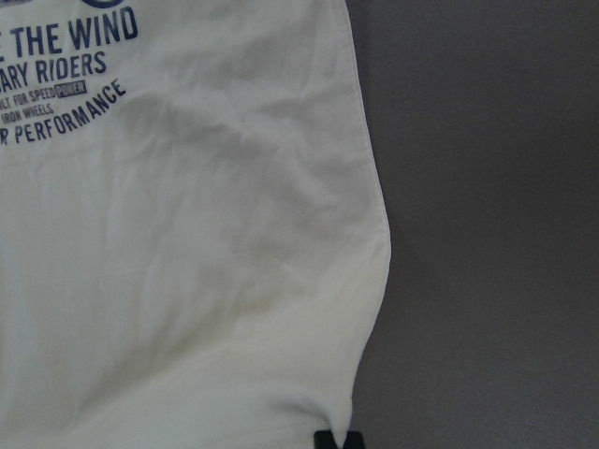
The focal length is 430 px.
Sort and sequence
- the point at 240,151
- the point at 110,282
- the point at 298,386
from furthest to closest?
the point at 110,282 > the point at 240,151 > the point at 298,386

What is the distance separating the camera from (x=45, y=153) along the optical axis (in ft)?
0.84

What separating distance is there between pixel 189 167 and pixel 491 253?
0.17 metres

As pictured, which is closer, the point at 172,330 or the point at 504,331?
the point at 504,331

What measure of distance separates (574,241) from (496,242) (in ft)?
0.12

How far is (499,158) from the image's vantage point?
0.721 ft

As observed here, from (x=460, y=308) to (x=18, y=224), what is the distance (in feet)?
0.87

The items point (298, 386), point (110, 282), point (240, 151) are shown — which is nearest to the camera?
point (298, 386)

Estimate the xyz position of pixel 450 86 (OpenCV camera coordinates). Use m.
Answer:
(0.076, -0.069, 0.219)

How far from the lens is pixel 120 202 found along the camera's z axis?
0.829ft

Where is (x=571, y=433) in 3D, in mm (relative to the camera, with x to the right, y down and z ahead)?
(144, 112, 229)

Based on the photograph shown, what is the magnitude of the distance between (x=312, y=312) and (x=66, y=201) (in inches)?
6.31

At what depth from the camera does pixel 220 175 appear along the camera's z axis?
24.0cm

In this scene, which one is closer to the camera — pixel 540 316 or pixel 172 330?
pixel 540 316

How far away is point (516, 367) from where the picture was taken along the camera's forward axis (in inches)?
9.04

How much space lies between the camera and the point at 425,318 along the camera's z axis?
0.23 meters

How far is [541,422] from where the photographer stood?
0.23 metres

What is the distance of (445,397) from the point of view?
0.24 m

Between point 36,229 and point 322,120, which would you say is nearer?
point 322,120

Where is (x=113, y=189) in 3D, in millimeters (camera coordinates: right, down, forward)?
(-109, -20, 253)

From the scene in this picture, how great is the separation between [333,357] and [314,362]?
0.034 feet

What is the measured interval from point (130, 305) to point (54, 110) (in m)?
0.12

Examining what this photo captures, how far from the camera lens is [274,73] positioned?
0.23 metres
